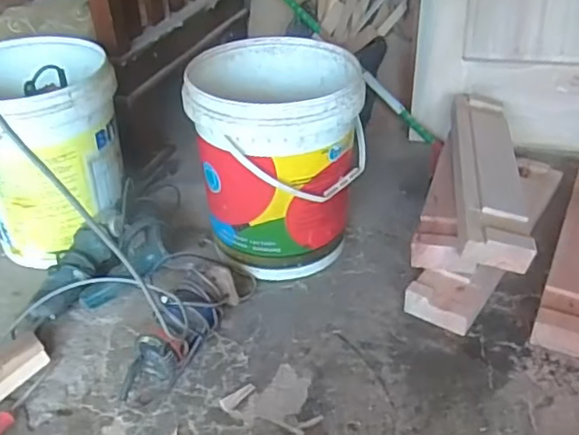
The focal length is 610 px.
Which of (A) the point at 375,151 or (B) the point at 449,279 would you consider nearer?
(B) the point at 449,279

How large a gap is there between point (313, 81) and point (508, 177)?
0.41m

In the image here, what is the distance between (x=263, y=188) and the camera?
1.01 meters

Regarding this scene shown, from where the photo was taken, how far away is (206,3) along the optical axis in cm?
155.7

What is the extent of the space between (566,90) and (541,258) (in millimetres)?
506

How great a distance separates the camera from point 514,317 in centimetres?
104.9

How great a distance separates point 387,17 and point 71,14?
0.81 m

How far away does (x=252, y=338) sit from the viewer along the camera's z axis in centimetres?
103.3

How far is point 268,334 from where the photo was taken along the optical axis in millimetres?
1038

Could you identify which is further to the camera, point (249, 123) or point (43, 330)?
point (43, 330)

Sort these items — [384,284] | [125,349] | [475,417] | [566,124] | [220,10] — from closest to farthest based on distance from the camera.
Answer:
[475,417]
[125,349]
[384,284]
[566,124]
[220,10]

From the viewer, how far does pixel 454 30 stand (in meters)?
1.45

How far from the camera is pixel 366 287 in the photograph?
1131mm

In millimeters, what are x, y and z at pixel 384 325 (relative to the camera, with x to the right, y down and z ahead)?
(163, 185, 1046)

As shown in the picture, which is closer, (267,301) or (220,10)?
(267,301)

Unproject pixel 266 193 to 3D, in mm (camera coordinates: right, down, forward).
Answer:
(-39, -40, 1020)

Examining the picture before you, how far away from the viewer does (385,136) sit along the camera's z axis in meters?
1.55

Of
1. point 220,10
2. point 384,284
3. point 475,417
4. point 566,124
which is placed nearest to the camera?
point 475,417

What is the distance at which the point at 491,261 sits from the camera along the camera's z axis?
994mm

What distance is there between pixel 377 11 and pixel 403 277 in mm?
813

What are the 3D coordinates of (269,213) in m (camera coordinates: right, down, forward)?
(-0.034, -0.007, 1.051)

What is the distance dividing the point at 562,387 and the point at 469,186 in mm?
377

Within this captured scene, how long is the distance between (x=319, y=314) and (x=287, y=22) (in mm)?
838
